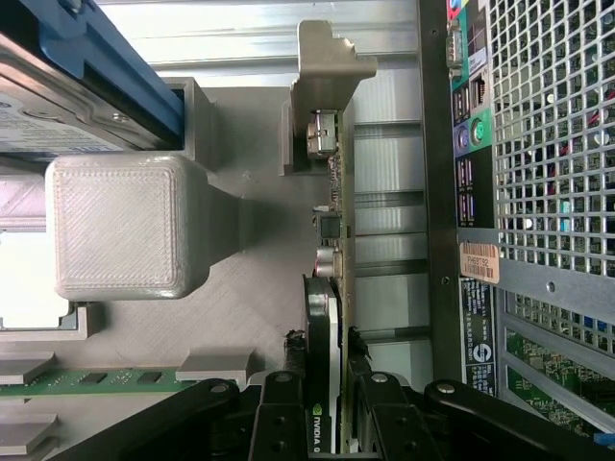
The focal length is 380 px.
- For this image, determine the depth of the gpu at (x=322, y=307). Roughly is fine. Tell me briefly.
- Around 132 millimeters.
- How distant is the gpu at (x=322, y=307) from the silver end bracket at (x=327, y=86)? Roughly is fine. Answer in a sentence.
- The distance is about 72 millimeters.
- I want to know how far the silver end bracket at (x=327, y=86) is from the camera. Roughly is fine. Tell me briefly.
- Approximately 107 millimeters.
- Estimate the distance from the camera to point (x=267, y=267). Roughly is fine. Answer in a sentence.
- I'd estimate 214 millimeters.
